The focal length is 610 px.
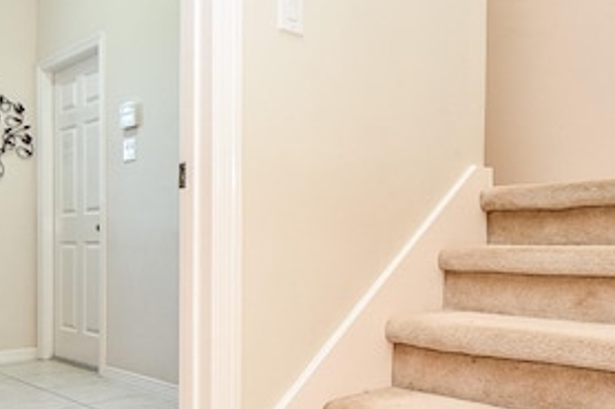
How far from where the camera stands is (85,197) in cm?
391

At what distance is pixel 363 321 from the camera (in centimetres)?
158

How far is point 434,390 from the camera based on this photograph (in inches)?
61.5

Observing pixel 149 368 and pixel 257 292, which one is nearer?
pixel 257 292

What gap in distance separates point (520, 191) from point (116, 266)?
2463 mm

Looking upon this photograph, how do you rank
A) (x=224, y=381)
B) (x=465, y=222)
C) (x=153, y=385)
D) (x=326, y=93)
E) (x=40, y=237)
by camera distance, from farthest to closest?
(x=40, y=237)
(x=153, y=385)
(x=465, y=222)
(x=326, y=93)
(x=224, y=381)

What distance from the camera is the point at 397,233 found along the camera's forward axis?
1734 mm

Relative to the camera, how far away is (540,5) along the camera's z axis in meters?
2.91

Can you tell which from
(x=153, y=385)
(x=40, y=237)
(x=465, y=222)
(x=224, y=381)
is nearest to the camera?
(x=224, y=381)

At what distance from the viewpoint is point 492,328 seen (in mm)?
1465

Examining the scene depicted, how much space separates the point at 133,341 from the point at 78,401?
1.63 feet

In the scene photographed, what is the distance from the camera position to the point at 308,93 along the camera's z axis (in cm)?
148

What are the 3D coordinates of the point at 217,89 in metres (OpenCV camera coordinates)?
(-0.19, -0.24, 1.28)

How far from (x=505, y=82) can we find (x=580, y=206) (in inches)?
51.3

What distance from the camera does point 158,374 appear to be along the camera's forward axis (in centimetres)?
322

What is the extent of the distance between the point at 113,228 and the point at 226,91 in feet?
8.44

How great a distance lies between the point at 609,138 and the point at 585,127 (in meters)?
0.11

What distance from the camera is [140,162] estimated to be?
3.44 m

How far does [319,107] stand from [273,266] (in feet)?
1.36

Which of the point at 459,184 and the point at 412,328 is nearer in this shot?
the point at 412,328

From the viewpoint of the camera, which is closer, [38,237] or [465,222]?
[465,222]

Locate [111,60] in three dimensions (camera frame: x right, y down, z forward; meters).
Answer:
(-1.20, -0.86, 3.67)

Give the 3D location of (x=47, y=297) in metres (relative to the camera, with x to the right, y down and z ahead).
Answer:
(-1.83, 0.66, 4.10)
